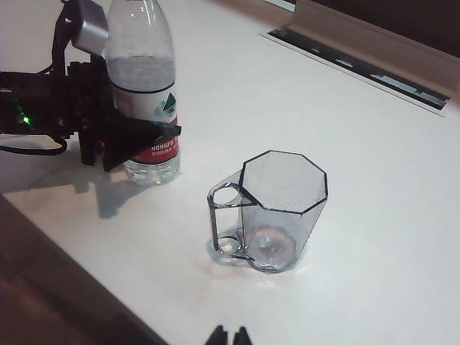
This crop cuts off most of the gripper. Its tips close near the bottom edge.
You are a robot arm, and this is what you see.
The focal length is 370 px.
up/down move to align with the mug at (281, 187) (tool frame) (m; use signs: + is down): 0.10
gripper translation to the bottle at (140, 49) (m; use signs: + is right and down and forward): -0.11, -0.02, 0.28
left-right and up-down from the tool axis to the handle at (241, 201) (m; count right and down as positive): -0.02, 0.09
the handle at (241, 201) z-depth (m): 0.32
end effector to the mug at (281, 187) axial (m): 0.26
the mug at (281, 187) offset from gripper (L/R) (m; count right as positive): 0.02
